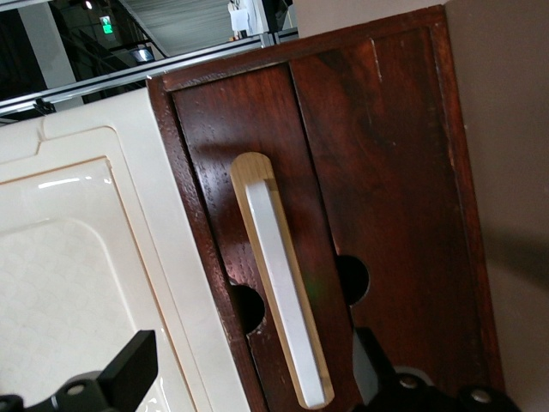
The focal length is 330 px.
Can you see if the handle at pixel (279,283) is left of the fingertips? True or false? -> False
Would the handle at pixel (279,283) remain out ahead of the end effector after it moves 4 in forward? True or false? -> False
